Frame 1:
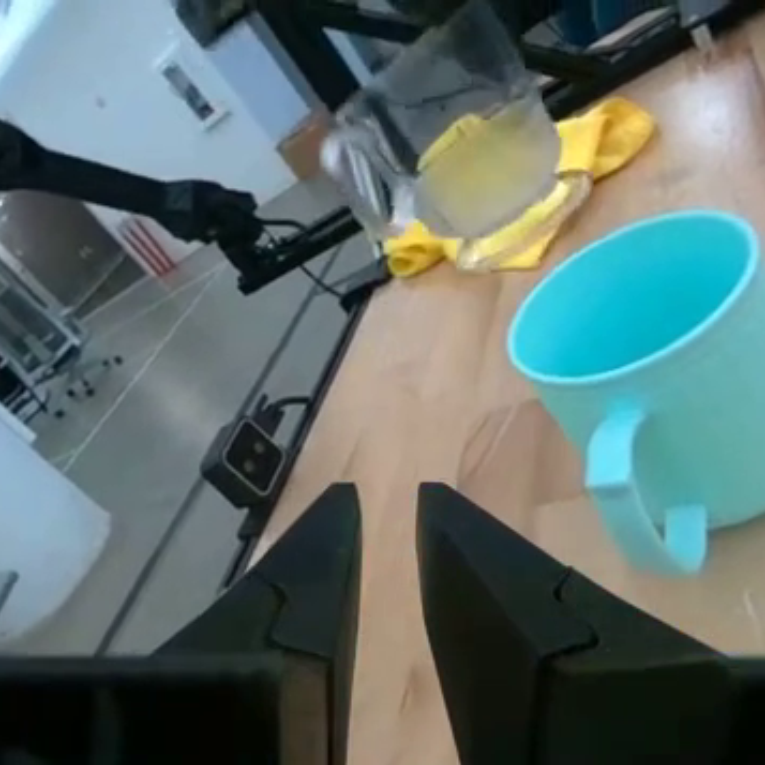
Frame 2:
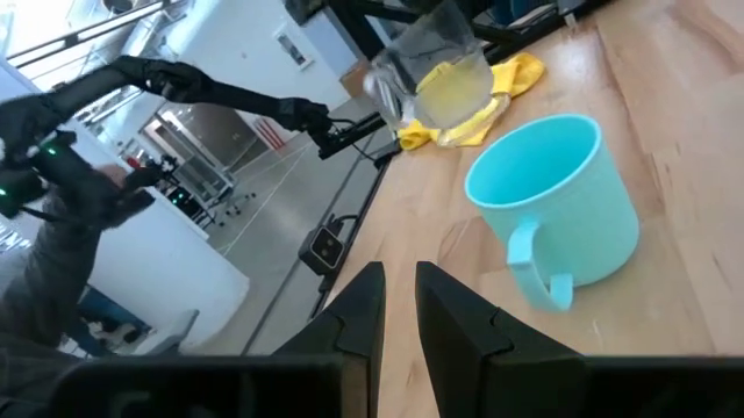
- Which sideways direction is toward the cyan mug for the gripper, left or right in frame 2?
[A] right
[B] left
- [A] right
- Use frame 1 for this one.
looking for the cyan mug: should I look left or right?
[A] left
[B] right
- [B] right
